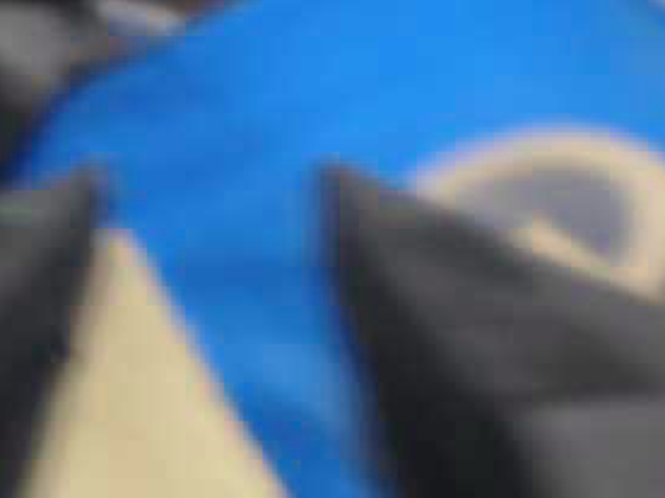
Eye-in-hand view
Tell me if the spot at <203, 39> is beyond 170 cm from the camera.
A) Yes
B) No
B
